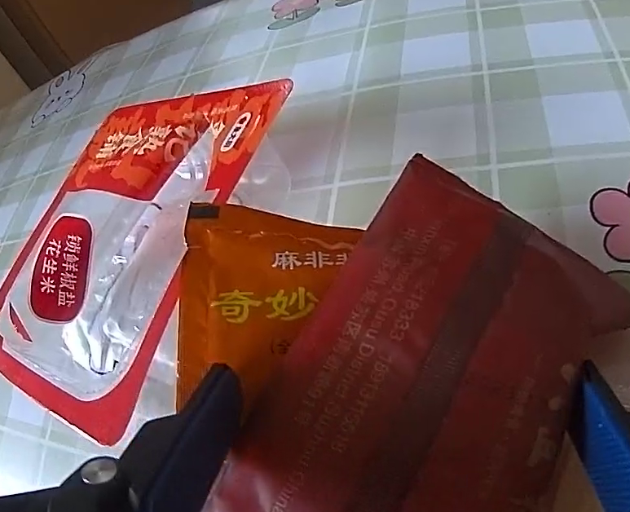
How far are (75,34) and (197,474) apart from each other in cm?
79.7

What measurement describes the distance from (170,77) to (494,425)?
325 mm

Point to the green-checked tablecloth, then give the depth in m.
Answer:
(566, 109), 0.186 m

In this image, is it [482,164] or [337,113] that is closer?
[482,164]

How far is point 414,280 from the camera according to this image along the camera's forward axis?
4.88 inches

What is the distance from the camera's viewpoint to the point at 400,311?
0.394ft

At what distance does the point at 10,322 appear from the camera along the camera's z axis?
0.616ft

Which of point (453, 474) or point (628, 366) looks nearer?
point (453, 474)

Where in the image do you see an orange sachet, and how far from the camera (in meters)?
(248, 306), 0.137 meters

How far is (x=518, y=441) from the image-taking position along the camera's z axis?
0.319 feet

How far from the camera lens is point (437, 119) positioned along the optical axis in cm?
21.0

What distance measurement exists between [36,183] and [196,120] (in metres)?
0.219

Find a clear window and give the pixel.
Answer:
(108, 255)

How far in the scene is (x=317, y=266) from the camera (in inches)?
5.59

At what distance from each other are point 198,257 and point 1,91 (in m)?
0.709

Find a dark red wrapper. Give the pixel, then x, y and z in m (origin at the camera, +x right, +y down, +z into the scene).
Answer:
(403,395), at (0.019, 0.031, 0.109)

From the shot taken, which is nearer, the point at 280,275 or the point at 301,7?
the point at 280,275

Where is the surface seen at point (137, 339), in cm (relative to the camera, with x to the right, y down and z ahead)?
(-5.3, 2.4, 14.1)

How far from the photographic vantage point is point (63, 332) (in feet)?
0.563

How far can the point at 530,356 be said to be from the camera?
106 mm

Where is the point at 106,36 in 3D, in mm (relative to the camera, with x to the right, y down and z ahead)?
(-365, -358, 738)
